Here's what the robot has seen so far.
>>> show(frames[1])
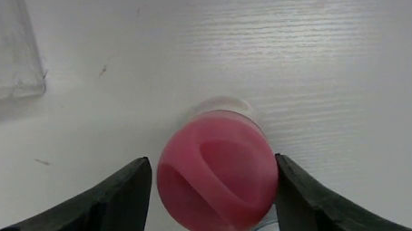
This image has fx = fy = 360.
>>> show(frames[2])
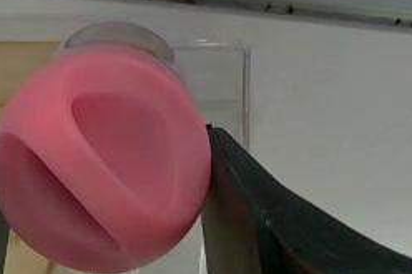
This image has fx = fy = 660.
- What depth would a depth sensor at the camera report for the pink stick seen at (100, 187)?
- It's roughly 12.1 cm from the lens.
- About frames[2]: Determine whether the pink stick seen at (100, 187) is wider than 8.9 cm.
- No.
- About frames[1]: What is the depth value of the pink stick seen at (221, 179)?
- It's 11.9 cm away.
